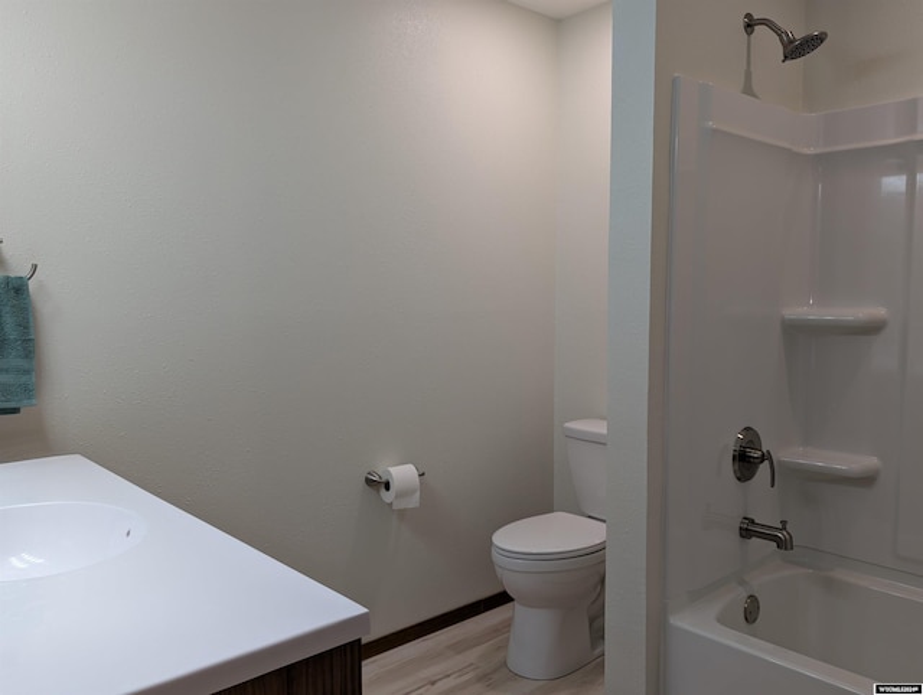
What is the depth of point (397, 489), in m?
2.707
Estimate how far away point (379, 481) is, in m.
2.717
